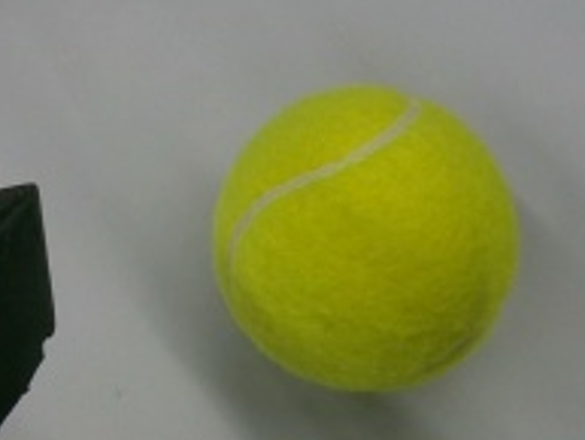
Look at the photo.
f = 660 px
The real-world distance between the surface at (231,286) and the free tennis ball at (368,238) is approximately 3.3 cm.
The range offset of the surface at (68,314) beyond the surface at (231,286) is 4.0 cm.
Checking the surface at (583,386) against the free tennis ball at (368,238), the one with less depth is the free tennis ball at (368,238).
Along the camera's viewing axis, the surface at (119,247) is 18.1 cm out.
